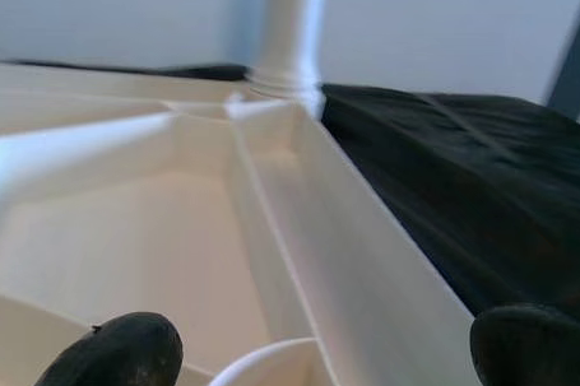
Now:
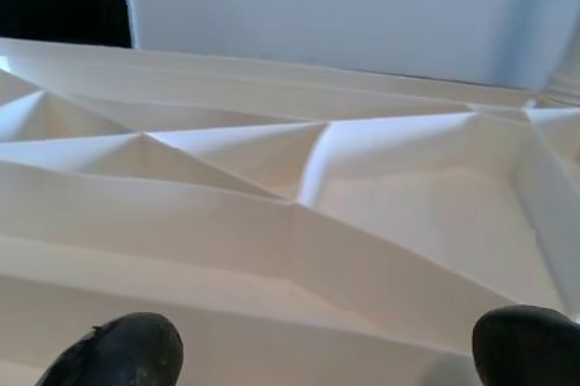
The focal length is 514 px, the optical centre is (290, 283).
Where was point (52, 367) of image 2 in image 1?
on the gripper
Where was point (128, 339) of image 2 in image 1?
on the gripper
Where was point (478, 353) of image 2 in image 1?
on the gripper
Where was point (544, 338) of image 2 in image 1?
on the gripper
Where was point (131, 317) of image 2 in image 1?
on the gripper
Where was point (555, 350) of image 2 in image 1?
on the gripper
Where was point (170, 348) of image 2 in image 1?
on the gripper
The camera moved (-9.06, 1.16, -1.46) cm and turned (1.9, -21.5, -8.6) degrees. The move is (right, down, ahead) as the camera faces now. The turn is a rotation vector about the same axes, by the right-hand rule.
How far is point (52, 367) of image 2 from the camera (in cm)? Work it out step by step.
Match in image 1: it moves with the camera, so can't triangulate
Depth by eye ≈ 7.8 cm
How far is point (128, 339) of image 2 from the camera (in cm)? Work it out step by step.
Match in image 1: it moves with the camera, so can't triangulate
Depth by eye ≈ 8.3 cm
